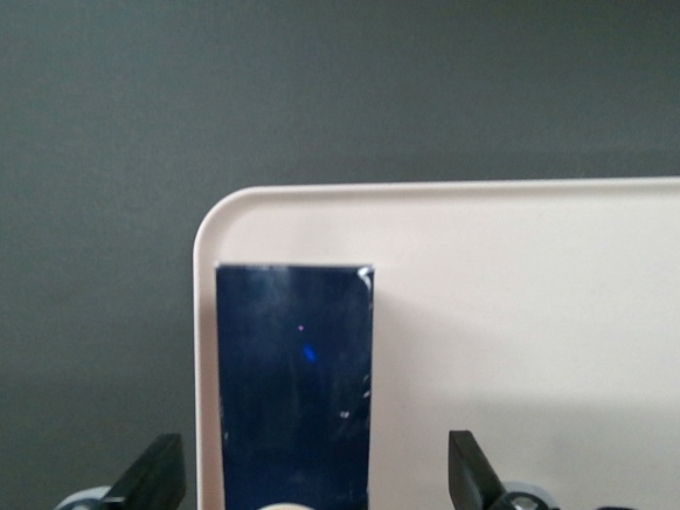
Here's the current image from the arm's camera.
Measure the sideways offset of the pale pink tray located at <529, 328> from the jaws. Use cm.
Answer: Right by 11.2 cm.
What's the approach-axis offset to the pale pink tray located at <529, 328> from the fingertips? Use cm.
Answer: 8.5 cm.
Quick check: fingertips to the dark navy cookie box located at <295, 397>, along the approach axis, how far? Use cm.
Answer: 1.3 cm.
